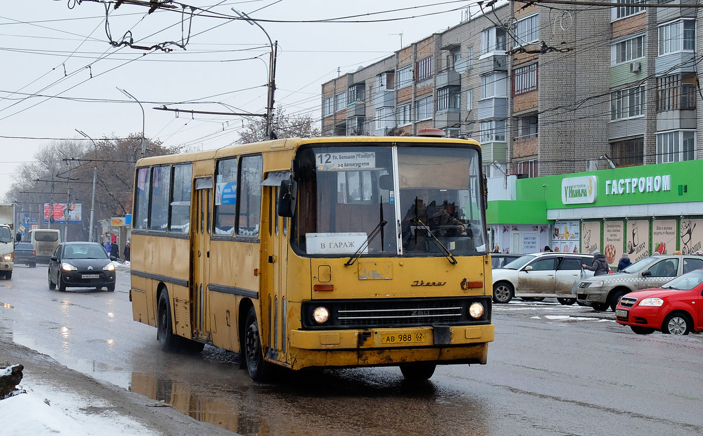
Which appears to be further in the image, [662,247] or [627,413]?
[662,247]

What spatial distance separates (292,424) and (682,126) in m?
36.6

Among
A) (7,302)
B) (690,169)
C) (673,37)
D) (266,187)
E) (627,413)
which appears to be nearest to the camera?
(627,413)

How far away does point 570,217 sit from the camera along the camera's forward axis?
42.6m

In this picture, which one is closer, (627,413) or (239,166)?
(627,413)

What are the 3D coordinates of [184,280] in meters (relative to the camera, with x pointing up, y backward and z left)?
(-0.84, -12.58, 2.25)

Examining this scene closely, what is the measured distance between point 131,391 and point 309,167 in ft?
10.2

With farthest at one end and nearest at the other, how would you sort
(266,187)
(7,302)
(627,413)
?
(7,302) → (266,187) → (627,413)

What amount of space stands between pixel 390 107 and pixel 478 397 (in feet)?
192

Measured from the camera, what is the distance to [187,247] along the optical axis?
490 inches

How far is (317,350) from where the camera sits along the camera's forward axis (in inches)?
348

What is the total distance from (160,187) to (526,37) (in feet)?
124

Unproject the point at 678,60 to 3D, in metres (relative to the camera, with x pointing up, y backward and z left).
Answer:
(6.87, -40.75, -14.24)

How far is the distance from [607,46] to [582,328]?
3281 cm

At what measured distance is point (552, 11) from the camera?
4816 centimetres

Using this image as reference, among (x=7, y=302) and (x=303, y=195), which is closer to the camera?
(x=303, y=195)

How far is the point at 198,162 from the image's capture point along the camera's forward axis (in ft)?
40.6

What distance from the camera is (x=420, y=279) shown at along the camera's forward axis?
9039 mm

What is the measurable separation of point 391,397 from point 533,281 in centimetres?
1966

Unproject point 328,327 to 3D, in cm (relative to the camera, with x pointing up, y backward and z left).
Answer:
(-103, -886, 22)

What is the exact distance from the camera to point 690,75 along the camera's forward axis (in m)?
40.8

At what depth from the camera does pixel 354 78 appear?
75125 mm

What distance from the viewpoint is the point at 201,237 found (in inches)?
477
